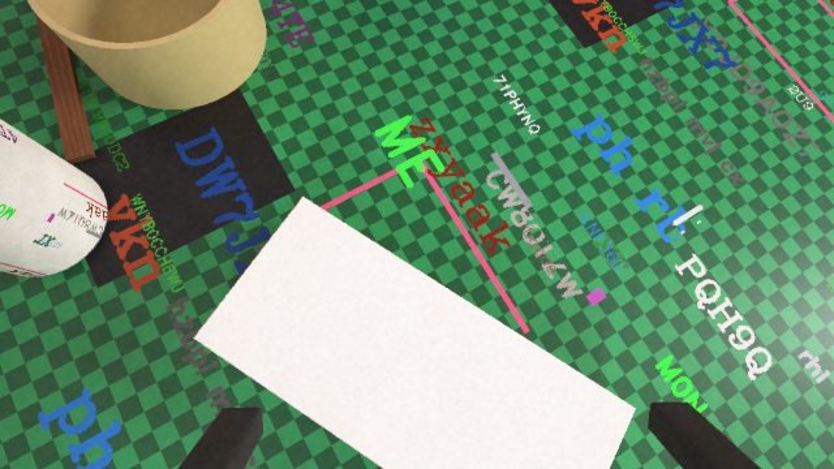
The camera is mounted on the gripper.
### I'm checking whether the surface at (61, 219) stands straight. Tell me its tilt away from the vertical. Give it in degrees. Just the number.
0

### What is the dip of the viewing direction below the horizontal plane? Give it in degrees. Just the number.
73

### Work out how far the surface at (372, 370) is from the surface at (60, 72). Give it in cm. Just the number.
30.4

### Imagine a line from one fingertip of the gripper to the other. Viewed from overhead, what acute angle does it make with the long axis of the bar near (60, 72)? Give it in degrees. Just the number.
69

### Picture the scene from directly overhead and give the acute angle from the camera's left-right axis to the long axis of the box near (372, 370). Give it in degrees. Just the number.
32

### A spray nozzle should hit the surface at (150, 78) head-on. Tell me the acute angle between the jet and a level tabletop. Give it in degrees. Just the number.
1

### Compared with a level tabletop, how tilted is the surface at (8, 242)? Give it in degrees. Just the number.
90

